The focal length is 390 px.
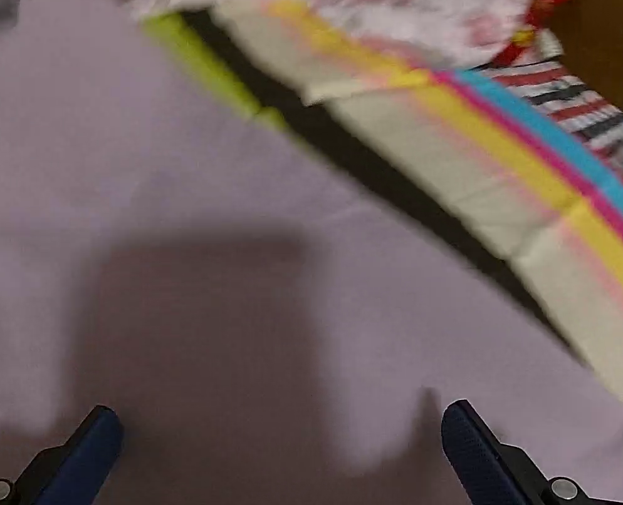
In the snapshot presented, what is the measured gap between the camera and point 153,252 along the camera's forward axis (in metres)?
0.150

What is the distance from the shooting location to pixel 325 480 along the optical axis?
0.102m

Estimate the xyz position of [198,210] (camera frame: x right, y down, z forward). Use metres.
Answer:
(-0.049, -0.019, 0.166)

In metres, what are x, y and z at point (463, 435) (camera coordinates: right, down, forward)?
(0.042, 0.048, 0.091)

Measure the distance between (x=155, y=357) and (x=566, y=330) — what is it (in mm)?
169

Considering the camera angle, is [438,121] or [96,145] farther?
[438,121]

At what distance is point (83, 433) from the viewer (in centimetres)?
8.0

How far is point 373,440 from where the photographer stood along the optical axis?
11.0cm

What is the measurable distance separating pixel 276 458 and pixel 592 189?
298 mm

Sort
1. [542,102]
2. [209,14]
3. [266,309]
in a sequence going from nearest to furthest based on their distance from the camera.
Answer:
[266,309] < [209,14] < [542,102]

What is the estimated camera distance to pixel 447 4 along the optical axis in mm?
793

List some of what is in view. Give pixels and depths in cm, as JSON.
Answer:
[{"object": "pale lilac pants", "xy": [219, 238], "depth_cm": 15.7}, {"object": "rainbow-striped sheet", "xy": [588, 238], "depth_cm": 20.7}]

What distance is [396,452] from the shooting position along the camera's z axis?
108 mm

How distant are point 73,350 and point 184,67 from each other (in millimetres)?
231

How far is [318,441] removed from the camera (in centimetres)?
10.9

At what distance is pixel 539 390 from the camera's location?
0.123 metres

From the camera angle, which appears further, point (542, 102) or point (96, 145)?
point (542, 102)

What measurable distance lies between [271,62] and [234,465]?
0.287m
